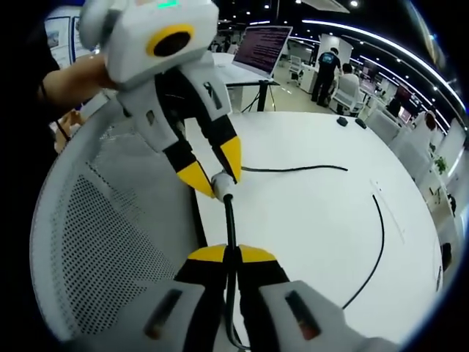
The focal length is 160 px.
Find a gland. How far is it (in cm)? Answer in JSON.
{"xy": [222, 183], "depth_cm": 14.0}
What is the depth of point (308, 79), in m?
3.187
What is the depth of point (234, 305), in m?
0.183
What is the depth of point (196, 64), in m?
0.100
